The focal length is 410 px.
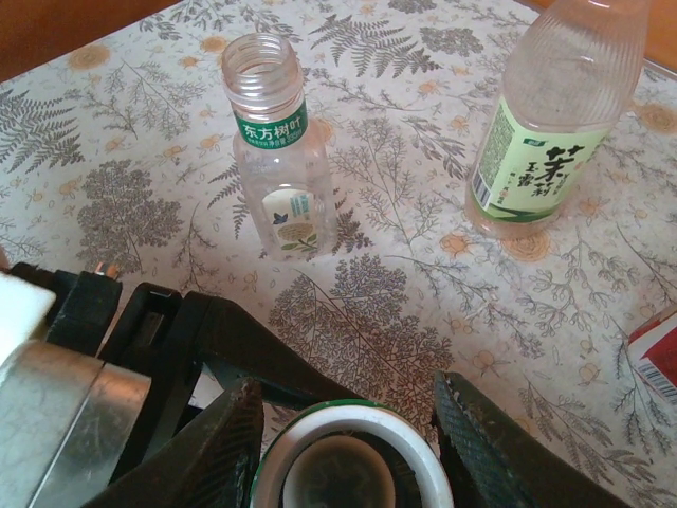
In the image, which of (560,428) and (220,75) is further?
(220,75)

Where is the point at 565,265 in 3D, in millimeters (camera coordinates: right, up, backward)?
(173, -5, -314)

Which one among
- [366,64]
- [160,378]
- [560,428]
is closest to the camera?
[160,378]

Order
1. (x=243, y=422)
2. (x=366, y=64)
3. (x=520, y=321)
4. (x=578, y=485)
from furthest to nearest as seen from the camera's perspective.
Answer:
(x=366, y=64)
(x=520, y=321)
(x=243, y=422)
(x=578, y=485)

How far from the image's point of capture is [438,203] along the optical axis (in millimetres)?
347

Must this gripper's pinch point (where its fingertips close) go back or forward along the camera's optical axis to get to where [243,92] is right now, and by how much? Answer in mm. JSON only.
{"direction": "forward", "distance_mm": 105}

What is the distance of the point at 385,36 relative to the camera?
464mm

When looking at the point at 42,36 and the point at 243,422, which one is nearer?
the point at 243,422

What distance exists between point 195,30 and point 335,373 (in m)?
0.439

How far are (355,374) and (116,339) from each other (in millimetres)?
176

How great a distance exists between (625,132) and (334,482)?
0.427 m

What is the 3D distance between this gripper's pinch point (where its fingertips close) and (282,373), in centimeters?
5.1

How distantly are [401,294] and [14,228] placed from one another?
335 mm

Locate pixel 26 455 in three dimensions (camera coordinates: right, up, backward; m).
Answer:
(-0.049, -0.031, -0.063)

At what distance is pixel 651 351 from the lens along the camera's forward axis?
250 millimetres

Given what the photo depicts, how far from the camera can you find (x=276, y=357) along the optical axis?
144mm

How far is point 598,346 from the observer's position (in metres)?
0.282

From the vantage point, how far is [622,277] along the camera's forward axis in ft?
1.005

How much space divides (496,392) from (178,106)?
39.3cm

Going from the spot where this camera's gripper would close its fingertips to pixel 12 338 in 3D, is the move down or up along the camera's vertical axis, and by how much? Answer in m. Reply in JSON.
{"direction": "up", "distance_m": 0.018}

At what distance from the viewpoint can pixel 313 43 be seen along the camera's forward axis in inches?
18.21

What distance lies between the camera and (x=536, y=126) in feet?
0.735

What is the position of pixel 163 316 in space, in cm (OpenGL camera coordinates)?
(-6.2, -2.1, -14.4)

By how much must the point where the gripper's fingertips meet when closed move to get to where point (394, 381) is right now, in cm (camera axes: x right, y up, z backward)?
(3.4, -5.1, -18.0)

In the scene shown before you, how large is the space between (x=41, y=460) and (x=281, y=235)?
22.7 centimetres

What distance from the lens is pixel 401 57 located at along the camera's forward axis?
443 millimetres
